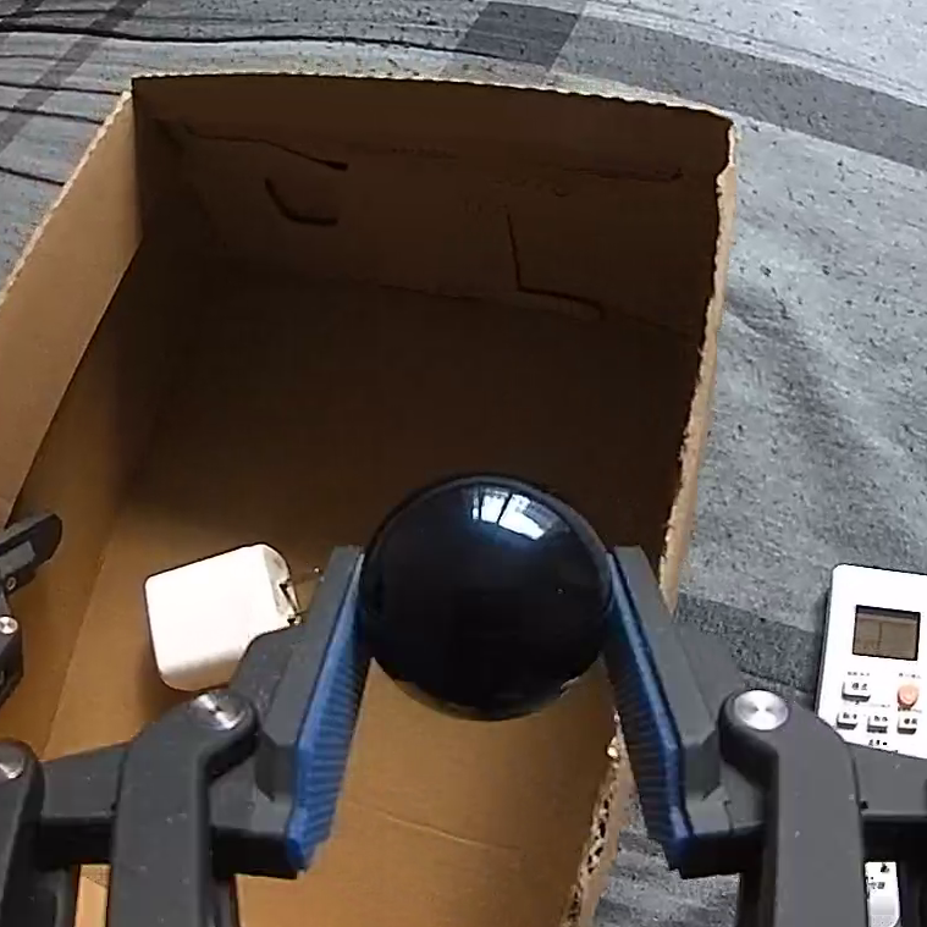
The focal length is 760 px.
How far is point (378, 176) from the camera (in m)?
0.262
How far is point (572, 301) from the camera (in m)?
0.298
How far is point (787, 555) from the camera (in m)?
0.259
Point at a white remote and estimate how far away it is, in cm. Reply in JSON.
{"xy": [884, 617], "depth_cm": 23.5}
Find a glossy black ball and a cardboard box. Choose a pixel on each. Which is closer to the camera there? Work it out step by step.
Glossy black ball: pixel (485, 584), depth ≈ 9.8 cm
Cardboard box: pixel (288, 303), depth ≈ 32.4 cm
Comparison: 9.8 < 32.4
Closer: glossy black ball
